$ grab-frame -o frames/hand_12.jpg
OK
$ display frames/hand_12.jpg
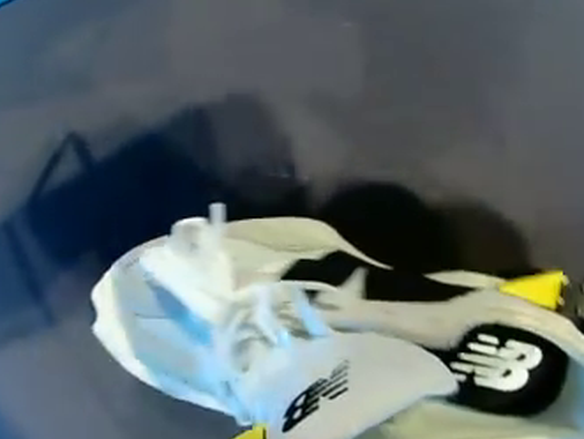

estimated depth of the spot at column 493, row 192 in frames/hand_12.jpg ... 22 cm.
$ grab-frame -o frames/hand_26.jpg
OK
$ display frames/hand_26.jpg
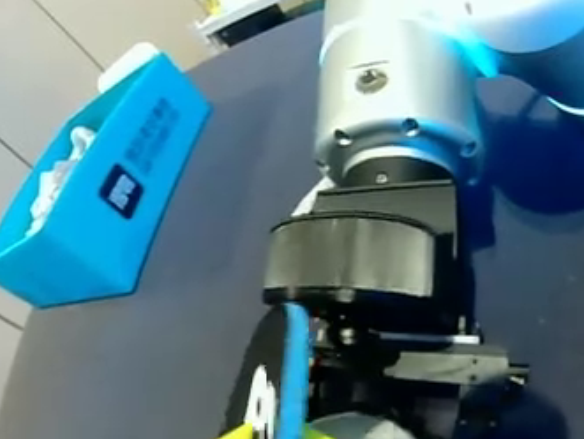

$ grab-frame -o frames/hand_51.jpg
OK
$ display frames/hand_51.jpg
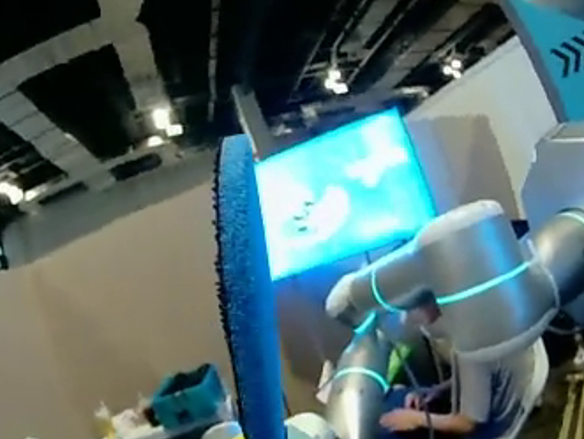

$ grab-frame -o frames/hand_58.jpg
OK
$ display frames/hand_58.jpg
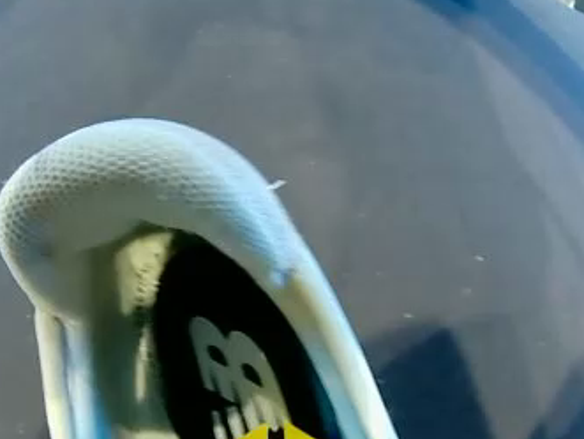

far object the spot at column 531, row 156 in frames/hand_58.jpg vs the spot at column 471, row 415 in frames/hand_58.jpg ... The spot at column 531, row 156 in frames/hand_58.jpg.
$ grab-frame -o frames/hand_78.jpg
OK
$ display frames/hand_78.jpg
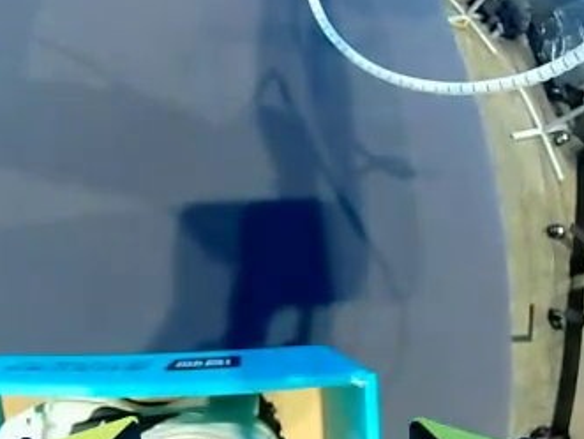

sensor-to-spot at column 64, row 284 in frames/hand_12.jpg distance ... 25 cm.
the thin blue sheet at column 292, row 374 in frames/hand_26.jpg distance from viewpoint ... 10 cm.
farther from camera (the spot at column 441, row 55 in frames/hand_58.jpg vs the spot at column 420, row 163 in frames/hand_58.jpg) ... The spot at column 441, row 55 in frames/hand_58.jpg.
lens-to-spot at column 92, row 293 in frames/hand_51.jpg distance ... 228 cm.
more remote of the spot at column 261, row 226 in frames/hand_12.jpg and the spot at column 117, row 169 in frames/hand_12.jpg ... The spot at column 117, row 169 in frames/hand_12.jpg.
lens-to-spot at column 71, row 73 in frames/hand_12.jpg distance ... 25 cm.
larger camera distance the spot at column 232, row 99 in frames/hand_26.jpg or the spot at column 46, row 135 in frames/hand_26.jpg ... The spot at column 46, row 135 in frames/hand_26.jpg.
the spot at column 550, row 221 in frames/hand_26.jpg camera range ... 23 cm.
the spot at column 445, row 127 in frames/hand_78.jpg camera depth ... 42 cm.
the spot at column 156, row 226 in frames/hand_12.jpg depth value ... 24 cm.
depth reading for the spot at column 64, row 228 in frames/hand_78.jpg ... 34 cm.
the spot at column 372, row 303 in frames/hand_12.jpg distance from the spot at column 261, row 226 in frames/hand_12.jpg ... 8 cm.
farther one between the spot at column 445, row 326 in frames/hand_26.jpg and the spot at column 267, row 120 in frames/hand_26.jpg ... The spot at column 267, row 120 in frames/hand_26.jpg.
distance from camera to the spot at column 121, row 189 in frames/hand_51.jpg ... 655 cm.
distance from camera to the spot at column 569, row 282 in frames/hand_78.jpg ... 128 cm.
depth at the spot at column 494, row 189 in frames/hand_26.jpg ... 27 cm.
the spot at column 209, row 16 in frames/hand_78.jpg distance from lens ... 42 cm.
